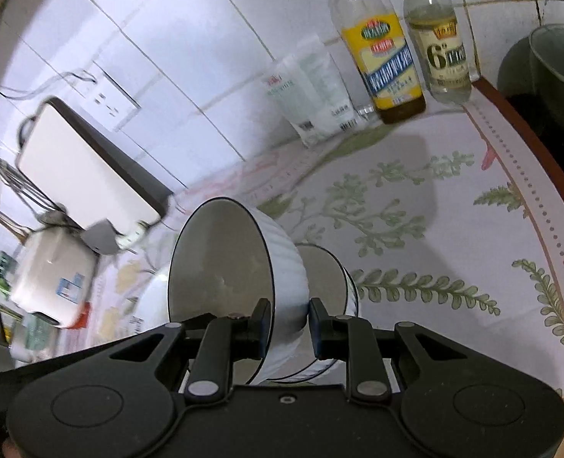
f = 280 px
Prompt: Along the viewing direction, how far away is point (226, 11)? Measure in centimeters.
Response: Around 30.1 cm.

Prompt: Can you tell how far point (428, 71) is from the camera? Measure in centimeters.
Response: About 32.4 cm from the camera.

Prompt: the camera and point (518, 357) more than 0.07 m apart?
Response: Yes

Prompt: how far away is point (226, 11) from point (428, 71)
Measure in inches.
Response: Close to 11.5 in.

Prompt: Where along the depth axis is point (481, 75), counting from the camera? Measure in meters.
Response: Depth: 0.335 m.

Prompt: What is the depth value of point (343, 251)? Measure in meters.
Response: The camera is 0.314 m from point (343, 251).

